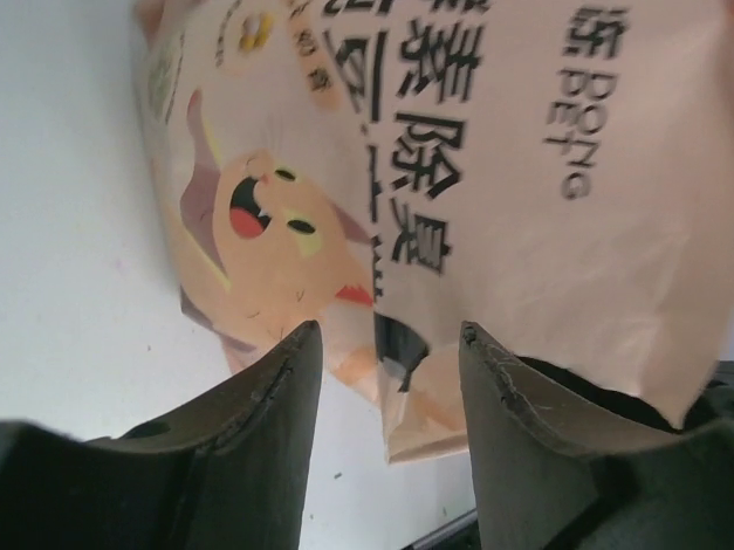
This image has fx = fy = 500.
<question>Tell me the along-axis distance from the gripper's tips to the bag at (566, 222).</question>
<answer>2.1 centimetres</answer>
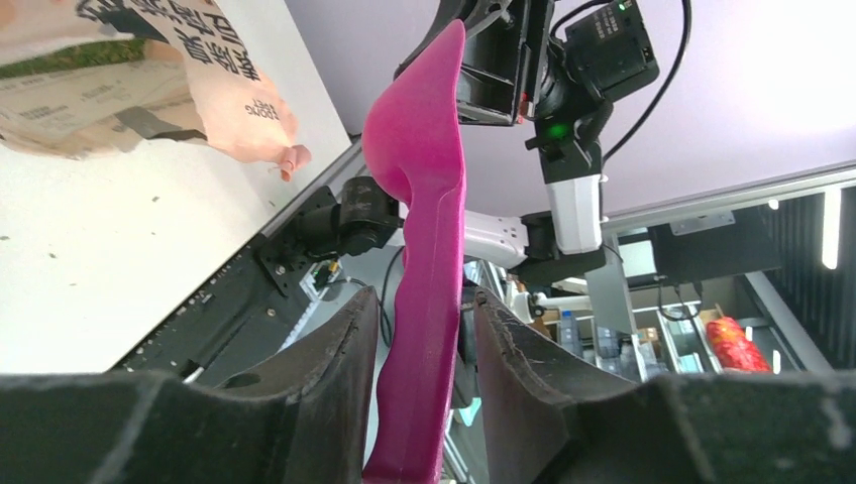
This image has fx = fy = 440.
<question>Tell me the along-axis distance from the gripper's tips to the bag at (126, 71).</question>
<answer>23.7 centimetres</answer>
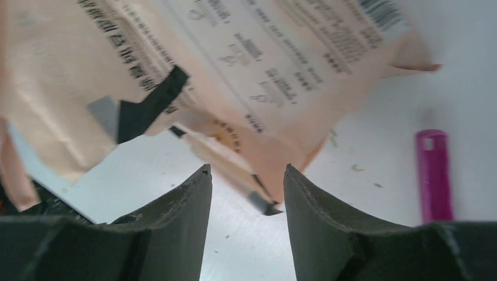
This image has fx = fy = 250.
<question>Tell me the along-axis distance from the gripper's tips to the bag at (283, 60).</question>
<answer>9.4 centimetres</answer>
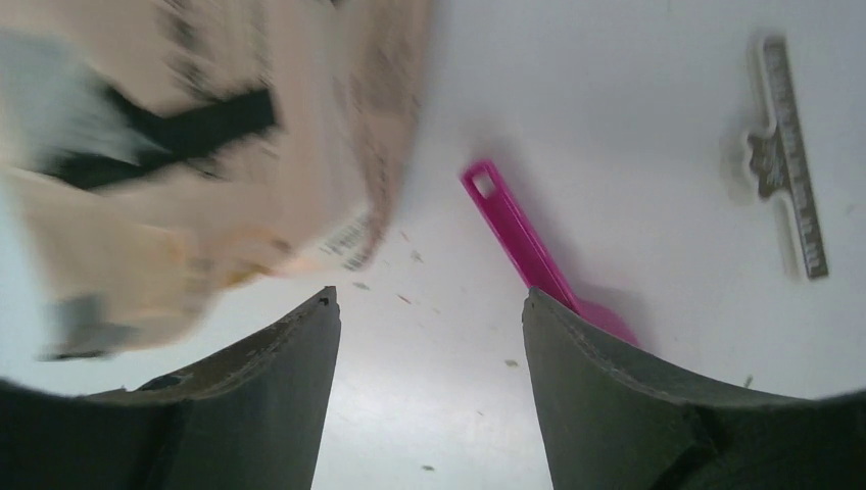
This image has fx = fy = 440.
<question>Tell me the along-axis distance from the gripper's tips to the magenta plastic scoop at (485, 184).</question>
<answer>13.0 centimetres</answer>
